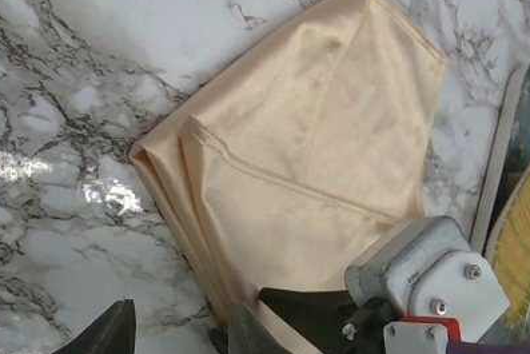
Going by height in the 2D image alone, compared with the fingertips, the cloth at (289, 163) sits higher.
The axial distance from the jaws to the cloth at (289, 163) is 19.1 cm.
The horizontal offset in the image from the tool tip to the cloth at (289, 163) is 6.6 cm to the right.
